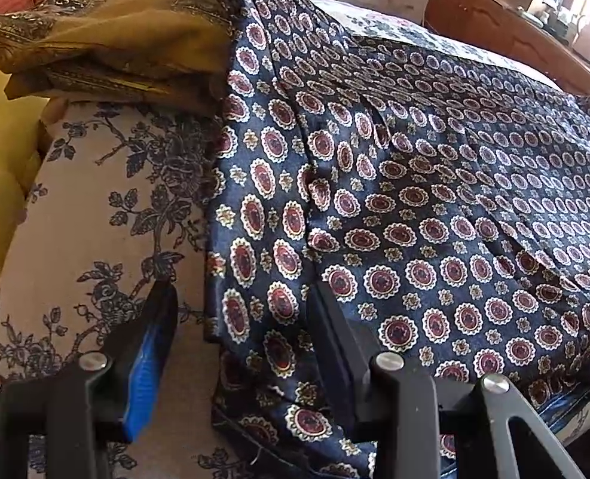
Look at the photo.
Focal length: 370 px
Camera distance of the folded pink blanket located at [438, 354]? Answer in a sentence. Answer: I can't spot any folded pink blanket.
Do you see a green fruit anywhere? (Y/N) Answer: N
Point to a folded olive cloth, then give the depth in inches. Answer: [128, 34], 5.9 inches
